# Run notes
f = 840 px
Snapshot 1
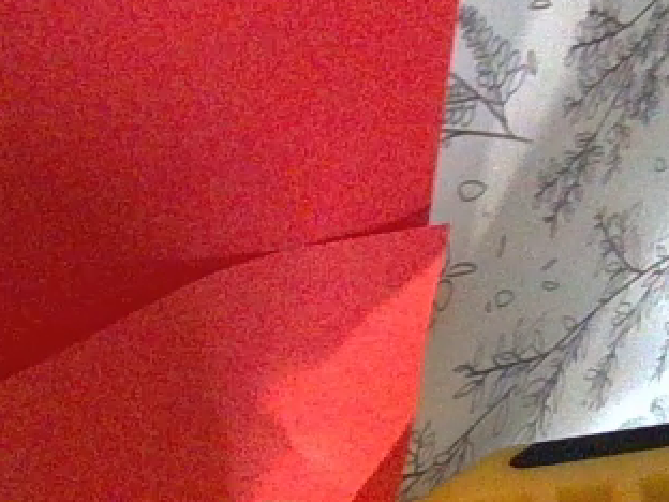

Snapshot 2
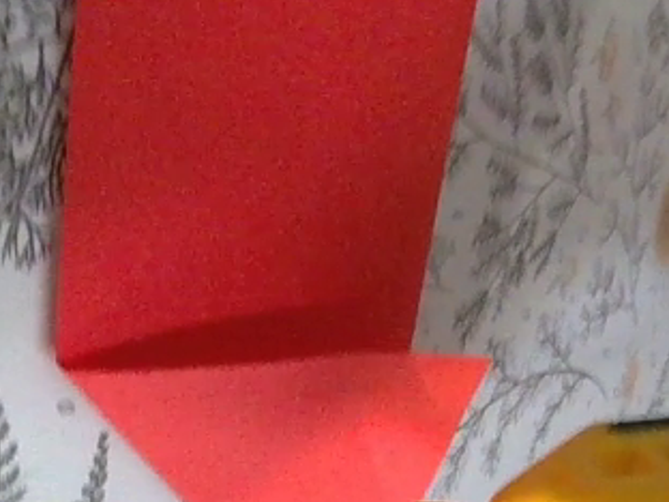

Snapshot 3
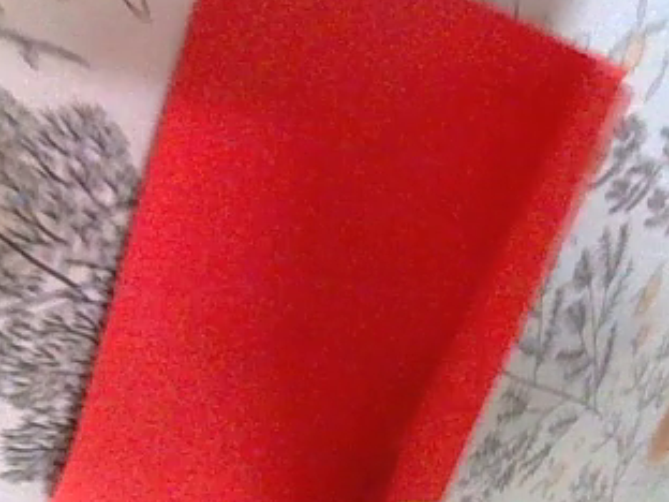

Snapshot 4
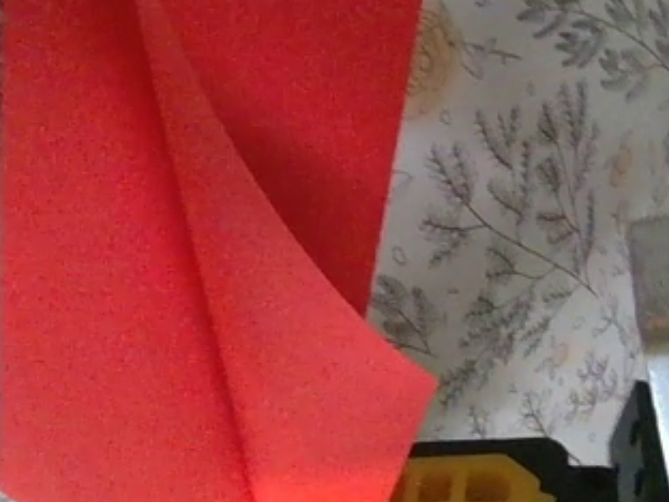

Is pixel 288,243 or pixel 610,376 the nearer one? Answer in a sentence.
That would be pixel 288,243.
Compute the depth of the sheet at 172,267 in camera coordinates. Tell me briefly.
Roughly 160mm.
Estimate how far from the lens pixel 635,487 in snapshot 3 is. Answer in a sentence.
I'd say 364mm.
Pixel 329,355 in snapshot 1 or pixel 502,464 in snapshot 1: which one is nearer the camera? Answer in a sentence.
Pixel 329,355 in snapshot 1 is closer to the camera.
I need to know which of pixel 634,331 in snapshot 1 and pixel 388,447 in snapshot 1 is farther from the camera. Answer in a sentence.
My answer is pixel 634,331 in snapshot 1.
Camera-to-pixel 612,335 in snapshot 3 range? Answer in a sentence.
The camera is 275mm from pixel 612,335 in snapshot 3.
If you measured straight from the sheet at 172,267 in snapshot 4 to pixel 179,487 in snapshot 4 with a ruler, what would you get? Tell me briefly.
Estimated: 50mm.
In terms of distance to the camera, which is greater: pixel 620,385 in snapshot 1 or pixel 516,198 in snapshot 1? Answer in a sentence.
Pixel 620,385 in snapshot 1 is deeper.
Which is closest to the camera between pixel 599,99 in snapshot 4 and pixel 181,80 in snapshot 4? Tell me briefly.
Should be pixel 181,80 in snapshot 4.
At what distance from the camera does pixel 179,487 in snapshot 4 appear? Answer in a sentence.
Its depth is about 177mm.
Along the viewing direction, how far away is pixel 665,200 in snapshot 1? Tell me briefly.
Roughly 171mm.
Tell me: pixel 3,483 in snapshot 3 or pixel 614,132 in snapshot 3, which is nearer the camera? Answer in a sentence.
I'd say pixel 3,483 in snapshot 3.
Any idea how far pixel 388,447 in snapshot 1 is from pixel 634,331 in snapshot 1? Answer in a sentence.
It comes to 81mm.
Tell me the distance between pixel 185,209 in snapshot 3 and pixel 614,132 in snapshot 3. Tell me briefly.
Roughly 132mm.
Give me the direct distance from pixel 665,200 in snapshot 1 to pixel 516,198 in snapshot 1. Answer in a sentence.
I'd say 56mm.
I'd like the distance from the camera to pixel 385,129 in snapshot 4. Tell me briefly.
Somewhere near 186mm.
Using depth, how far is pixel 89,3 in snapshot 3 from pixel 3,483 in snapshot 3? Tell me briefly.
Straight line: 75mm.
